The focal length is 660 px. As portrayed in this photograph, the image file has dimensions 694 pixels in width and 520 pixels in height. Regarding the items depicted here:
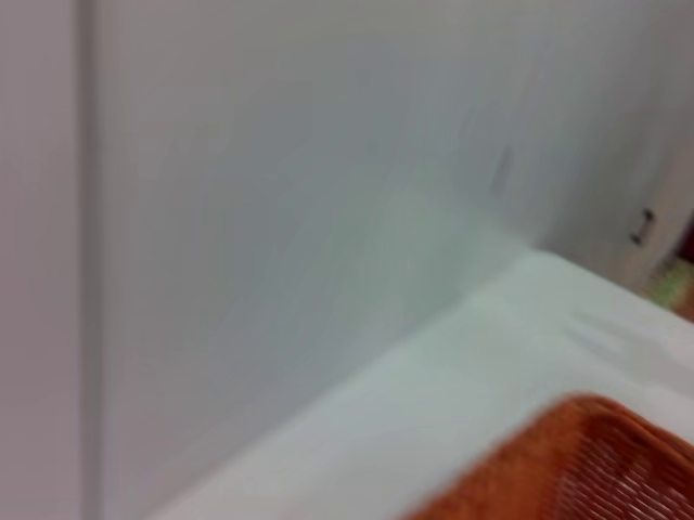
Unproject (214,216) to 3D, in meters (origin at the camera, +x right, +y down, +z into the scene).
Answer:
(-0.055, -0.021, 0.290)

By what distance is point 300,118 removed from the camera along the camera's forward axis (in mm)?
304

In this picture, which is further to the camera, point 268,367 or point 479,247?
point 479,247

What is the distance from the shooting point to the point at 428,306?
55.2 cm

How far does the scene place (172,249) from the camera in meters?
0.281

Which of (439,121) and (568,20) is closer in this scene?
(439,121)

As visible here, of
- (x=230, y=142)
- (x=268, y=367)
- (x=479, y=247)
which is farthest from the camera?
(x=479, y=247)

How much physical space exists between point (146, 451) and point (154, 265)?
0.383 feet

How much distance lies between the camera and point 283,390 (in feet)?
1.407

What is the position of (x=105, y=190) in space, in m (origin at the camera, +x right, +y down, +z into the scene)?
(-0.084, -0.026, 0.240)

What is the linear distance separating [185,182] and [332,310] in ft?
0.583

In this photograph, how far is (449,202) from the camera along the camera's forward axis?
0.480 meters

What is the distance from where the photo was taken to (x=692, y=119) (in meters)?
0.994

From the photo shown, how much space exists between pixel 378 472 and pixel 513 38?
0.977 feet

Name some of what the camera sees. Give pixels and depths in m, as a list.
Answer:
- orange basket [586,467]: 0.381 m

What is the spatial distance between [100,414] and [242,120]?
146mm

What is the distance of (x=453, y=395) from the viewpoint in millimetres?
517

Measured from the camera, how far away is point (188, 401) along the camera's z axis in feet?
1.143
